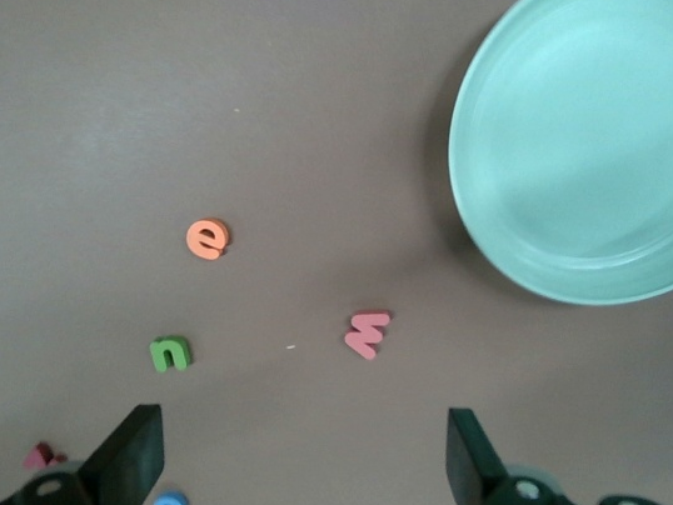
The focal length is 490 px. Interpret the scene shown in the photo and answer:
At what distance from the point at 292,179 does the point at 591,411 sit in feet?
0.895

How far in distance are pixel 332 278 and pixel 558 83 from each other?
7.22 inches

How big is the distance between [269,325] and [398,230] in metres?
0.111

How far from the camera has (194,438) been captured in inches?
14.52

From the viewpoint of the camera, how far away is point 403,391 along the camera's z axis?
13.83 inches

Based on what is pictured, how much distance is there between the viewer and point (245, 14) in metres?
0.279

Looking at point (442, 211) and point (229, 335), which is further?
point (229, 335)

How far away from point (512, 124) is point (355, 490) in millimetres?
293

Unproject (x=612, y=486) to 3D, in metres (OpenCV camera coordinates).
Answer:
(0.212, 0.181, 0.371)

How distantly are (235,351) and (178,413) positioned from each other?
0.229 feet

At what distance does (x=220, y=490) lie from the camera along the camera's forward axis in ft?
1.257

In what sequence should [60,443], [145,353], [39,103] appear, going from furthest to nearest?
[60,443]
[145,353]
[39,103]

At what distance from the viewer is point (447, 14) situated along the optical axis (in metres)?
0.276

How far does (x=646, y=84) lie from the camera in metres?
0.279

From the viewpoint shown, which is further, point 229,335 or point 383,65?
point 229,335

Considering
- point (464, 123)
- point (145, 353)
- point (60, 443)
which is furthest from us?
point (60, 443)

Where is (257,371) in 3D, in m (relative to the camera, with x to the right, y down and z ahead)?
(-0.057, 0.086, 0.350)

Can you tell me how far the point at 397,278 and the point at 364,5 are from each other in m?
0.169

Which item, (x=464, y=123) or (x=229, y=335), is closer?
(x=464, y=123)

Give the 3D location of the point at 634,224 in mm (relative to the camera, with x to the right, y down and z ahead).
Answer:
(190, -18, 304)

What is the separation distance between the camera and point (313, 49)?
11.17 inches

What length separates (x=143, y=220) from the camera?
1.046ft

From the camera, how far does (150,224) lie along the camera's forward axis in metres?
0.319
